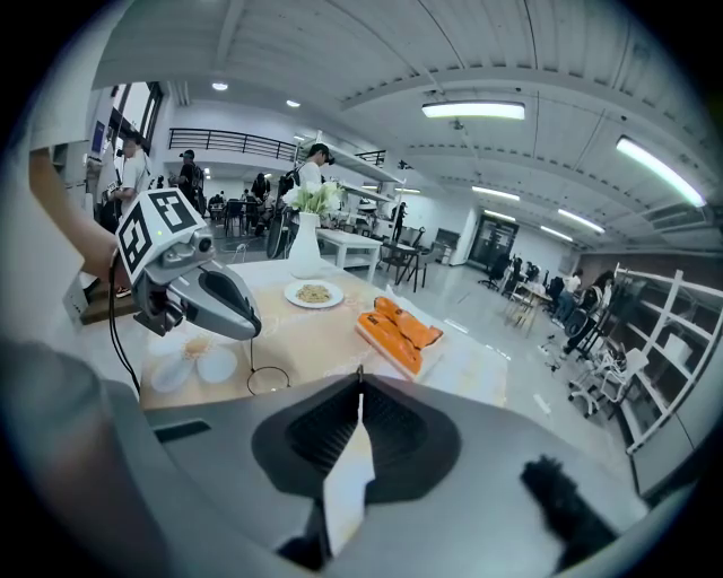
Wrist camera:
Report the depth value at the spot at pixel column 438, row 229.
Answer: 206.6 in
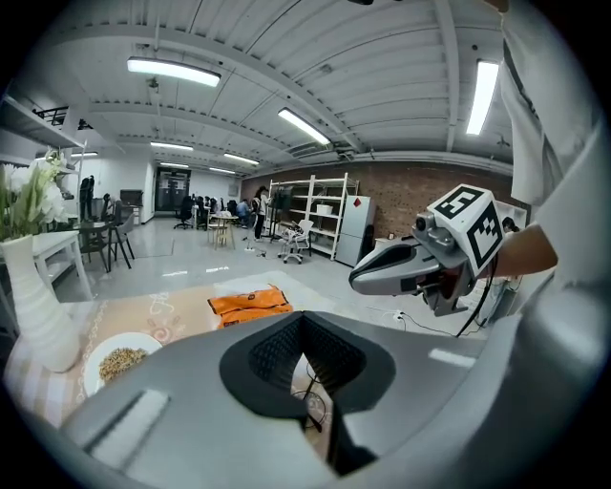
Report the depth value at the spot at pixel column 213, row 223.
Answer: 125.6 in
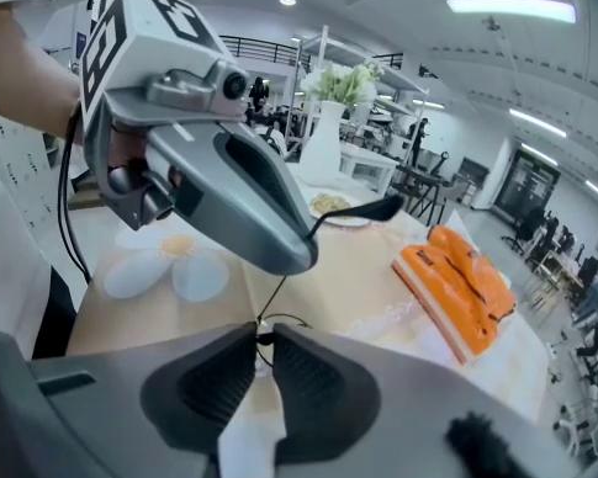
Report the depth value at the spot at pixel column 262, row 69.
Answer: 167.2 in
